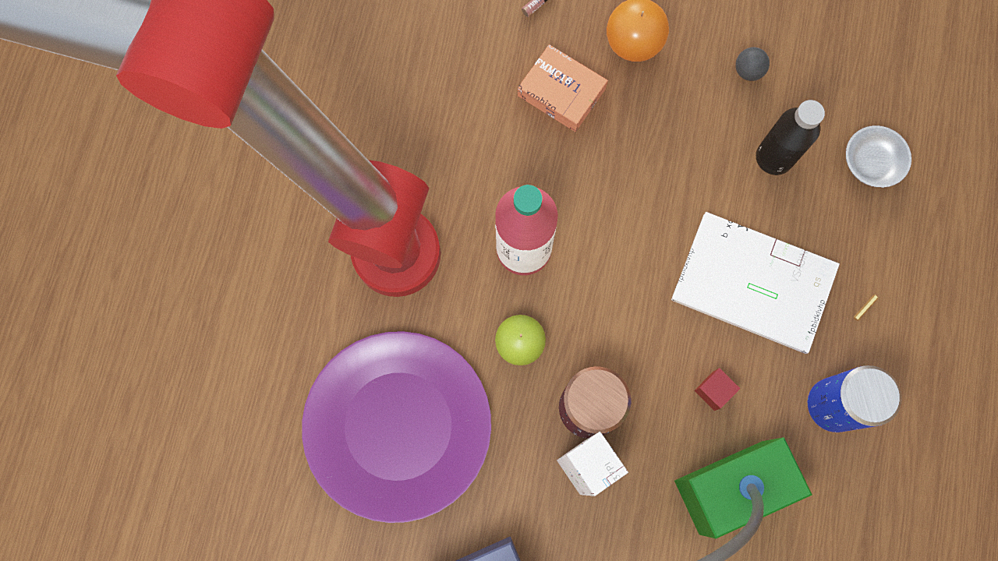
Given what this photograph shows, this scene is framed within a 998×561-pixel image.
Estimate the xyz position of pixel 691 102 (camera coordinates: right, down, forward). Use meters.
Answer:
(0.252, -0.233, 1.206)

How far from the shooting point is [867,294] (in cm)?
114.8

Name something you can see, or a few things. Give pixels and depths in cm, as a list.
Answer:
- box [562, 87]: 118.2 cm
- ball [752, 64]: 117.4 cm

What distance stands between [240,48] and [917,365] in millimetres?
884

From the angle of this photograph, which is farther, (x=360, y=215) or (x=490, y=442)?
(x=490, y=442)

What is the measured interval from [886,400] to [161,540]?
2.764 ft

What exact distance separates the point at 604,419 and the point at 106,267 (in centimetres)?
65.2

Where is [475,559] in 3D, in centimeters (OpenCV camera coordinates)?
(-2.5, 29.3, 96.5)

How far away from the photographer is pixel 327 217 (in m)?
1.174

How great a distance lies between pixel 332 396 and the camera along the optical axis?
111.2 centimetres

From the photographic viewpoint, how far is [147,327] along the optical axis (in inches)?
45.05

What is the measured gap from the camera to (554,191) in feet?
3.871

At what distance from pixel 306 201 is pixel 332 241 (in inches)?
8.75

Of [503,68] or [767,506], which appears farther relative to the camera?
[503,68]

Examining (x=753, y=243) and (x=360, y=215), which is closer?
(x=360, y=215)

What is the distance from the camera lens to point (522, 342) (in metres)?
1.081

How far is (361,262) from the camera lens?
112.5 centimetres

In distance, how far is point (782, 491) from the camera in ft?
3.299
